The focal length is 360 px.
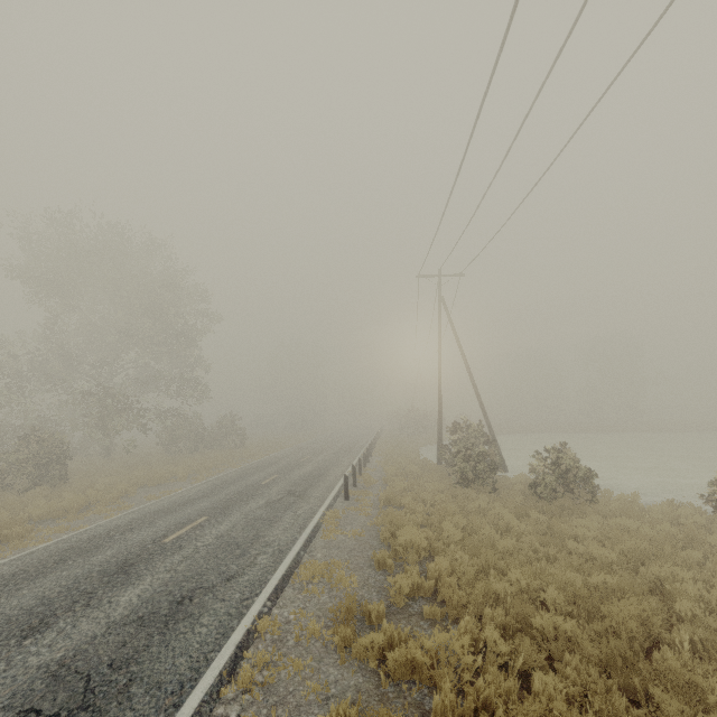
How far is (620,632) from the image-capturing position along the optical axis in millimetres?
5469

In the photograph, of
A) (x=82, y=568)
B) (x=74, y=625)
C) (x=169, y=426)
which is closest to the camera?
(x=74, y=625)

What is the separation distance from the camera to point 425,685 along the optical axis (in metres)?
4.86

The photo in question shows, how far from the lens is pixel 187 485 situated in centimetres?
1852

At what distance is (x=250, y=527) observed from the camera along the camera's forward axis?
10.8m

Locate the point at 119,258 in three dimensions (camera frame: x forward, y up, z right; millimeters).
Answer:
(27000, 7552, -18014)

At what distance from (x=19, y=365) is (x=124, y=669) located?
1094 inches

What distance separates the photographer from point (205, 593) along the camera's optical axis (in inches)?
276

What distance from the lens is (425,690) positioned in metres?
4.76

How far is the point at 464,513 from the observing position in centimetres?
1199

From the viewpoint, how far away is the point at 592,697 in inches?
173

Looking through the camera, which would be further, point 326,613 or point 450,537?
point 450,537

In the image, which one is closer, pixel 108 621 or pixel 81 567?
pixel 108 621

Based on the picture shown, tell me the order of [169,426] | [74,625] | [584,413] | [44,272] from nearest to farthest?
[74,625]
[44,272]
[169,426]
[584,413]

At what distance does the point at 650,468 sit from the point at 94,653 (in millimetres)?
27597

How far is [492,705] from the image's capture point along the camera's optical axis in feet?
14.2

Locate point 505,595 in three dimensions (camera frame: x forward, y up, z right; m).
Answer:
(6.88, -4.54, 2.83)

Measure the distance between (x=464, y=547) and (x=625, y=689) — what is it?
14.9 feet

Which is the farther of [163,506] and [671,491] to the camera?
[671,491]
